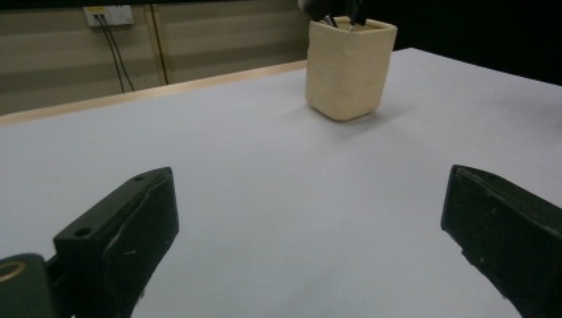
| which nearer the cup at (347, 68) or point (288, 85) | the cup at (347, 68) |
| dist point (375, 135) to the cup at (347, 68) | 8.6 cm |
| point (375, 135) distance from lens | 34.2 cm |
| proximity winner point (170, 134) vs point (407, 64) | point (170, 134) |
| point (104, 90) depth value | 129.8 cm |
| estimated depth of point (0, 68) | 106.9 cm |
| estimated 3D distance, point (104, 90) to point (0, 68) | 33.4 cm |
